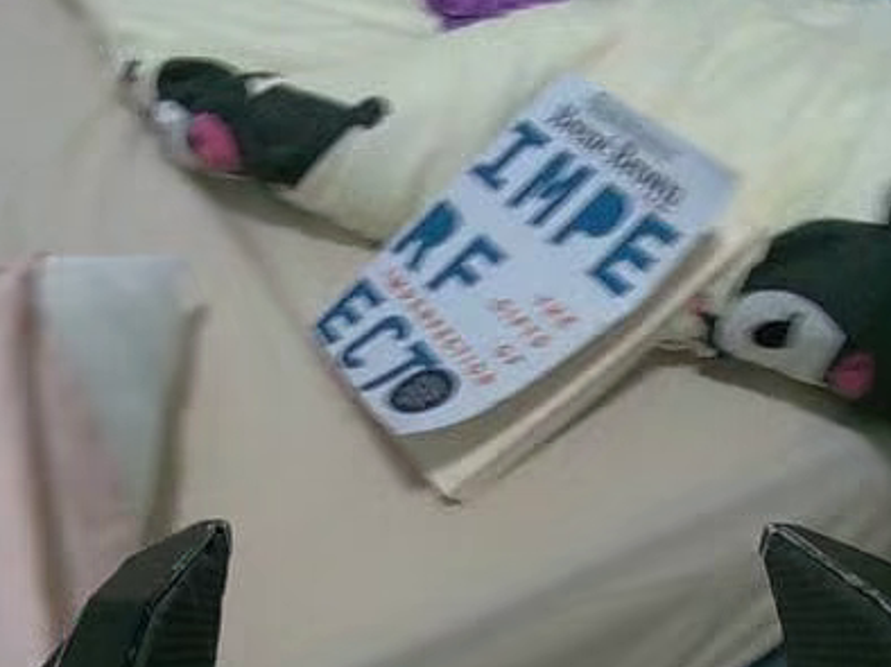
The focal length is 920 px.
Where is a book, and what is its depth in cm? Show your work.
Position in the image: (539, 279)
Edge pixels: (385, 430), (678, 138)
Size in pixels = sqrt((678 - 385)^2 + (430 - 138)^2) = 414 px
Actual size ≈ 20.8 cm
Depth = focal length * actual size / size in pixels = 920 * 20.8 / 414 = 46.2 cm
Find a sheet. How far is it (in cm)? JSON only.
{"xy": [428, 652], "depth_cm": 41.3}
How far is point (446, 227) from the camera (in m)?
0.515
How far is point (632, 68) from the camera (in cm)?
50.9
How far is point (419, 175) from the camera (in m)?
0.530
